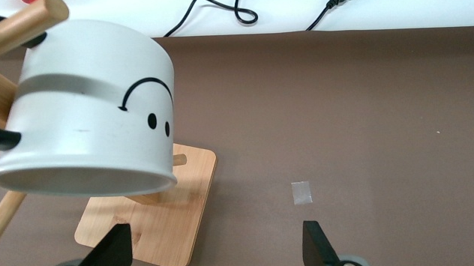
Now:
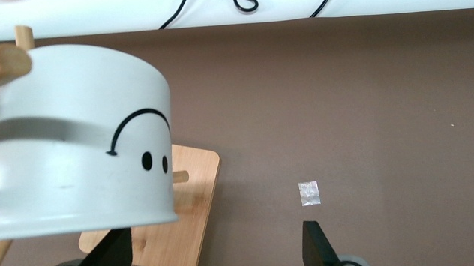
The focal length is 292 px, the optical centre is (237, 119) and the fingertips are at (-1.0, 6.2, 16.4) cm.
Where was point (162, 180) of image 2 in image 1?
[164, 141]
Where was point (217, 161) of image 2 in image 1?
[213, 159]
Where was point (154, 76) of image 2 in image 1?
[161, 52]
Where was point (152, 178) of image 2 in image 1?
[155, 136]
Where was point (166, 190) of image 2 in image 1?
[168, 151]
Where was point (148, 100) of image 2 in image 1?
[156, 71]
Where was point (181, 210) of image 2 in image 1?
[177, 205]
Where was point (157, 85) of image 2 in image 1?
[164, 60]
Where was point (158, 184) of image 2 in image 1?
[161, 143]
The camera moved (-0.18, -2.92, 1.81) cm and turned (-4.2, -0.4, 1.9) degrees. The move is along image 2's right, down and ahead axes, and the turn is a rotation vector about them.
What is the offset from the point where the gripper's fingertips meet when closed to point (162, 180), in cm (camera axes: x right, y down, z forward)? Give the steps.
In image 1: (164, 141)
Lens distortion: small
Corrected for the turn = (164, 141) rotated by (4.2, 0.4, -1.9) degrees = (167, 122)
Disparity in y = 122 - 180 = -58 px
Pixels from centre = 122 - 119 = 3 px
Depth = (focal length * move down - pixels from centre * move ahead) / disparity = (292 * (-2.92) - 3 * 1.81) / (-58) = (-852.64 - 5.43) / (-58) = -858.07 / (-58) = 14.8 cm
Right of the camera = (x - centre x) * depth / focal length = (162 - 237) * 14.8 / 292 = -3.8 cm
Down from the camera = (y - centre y) * depth / focal length = (180 - 119) * 14.8 / 292 = 3.1 cm
Offset = (right, down, depth) - fingertips = (-3.8, 3.1, 14.8) - (-1.0, 6.2, 16.4) = (-2.8, -3.1, -1.6) cm
Between the fingers? no
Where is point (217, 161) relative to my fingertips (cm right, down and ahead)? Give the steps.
In image 1: (213, 159)
Lens distortion: small
Corrected for the turn = (213, 159) rotated by (4.2, 0.4, -1.9) degrees = (216, 138)
Disparity in y = 138 - 161 = -23 px
Pixels from centre = 138 - 119 = 19 px
Depth = (focal length * move down - pixels from centre * move ahead) / disparity = (292 * (-2.92) - 19 * 1.81) / (-23) = (-852.64 - 34.39) / (-23) = -887.03 / (-23) = 38.6 cm
Right of the camera = (x - centre x) * depth / focal length = (217 - 237) * 38.6 / 292 = -2.6 cm
Down from the camera = (y - centre y) * depth / focal length = (161 - 119) * 38.6 / 292 = 5.6 cm
Offset = (right, down, depth) - fingertips = (-2.6, 5.6, 38.6) - (-1.0, 6.2, 16.4) = (-1.6, -0.6, 22.2) cm
Between the fingers? no
